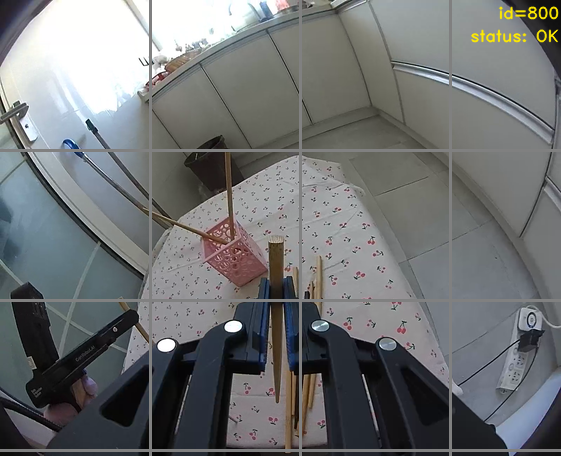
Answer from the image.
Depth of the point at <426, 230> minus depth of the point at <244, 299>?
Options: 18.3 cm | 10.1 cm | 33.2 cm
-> 18.3 cm
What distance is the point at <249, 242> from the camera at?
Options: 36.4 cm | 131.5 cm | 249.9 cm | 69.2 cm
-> 36.4 cm
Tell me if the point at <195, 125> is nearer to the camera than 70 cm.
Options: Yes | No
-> No
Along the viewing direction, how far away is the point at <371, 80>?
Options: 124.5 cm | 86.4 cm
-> 86.4 cm
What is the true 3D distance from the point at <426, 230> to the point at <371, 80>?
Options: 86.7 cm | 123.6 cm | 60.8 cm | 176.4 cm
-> 86.7 cm
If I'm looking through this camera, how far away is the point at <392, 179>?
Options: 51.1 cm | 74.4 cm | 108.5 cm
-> 74.4 cm
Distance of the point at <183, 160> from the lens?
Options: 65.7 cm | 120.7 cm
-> 120.7 cm
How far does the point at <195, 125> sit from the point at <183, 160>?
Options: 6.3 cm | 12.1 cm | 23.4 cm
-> 23.4 cm
